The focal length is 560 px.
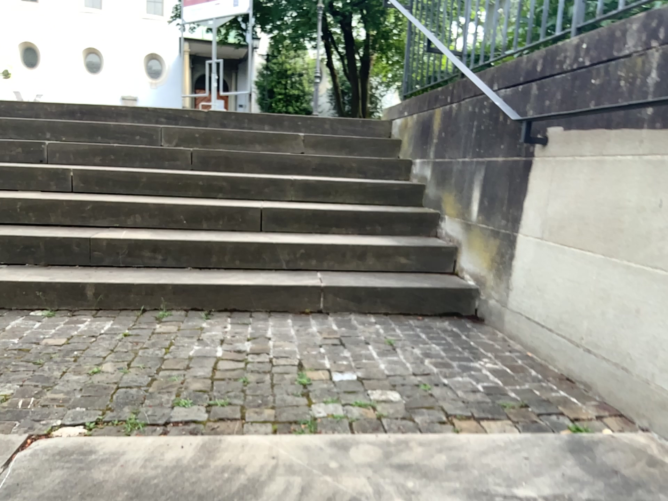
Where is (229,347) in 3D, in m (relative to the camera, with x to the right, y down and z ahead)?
(-0.38, 0.37, 2.15)

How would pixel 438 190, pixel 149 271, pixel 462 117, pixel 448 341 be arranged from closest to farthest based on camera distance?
pixel 448 341, pixel 149 271, pixel 462 117, pixel 438 190

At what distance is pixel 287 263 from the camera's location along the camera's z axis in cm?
283

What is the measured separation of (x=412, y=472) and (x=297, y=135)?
3381mm

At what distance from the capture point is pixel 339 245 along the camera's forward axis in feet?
9.70

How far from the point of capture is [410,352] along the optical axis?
2.21m

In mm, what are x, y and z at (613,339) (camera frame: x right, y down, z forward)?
(872, 271, 1720)

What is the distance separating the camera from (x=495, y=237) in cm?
257

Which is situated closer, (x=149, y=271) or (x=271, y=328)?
(x=271, y=328)

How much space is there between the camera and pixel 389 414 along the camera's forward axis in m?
1.63

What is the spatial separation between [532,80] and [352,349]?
1.36 m

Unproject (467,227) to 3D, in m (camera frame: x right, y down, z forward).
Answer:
(0.72, -0.12, 2.91)

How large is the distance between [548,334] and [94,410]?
1.55 m

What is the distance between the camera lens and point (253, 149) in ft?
13.5

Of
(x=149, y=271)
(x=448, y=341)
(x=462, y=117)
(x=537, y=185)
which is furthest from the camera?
(x=462, y=117)

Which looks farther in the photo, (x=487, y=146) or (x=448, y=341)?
(x=487, y=146)

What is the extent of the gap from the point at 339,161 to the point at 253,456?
9.51 ft

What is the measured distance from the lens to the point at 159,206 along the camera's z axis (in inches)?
126

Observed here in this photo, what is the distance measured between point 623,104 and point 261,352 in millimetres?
1495

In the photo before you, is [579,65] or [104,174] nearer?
[579,65]

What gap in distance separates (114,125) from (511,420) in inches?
144

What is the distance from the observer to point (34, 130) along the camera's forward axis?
13.1ft

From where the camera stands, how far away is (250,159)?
3957 mm
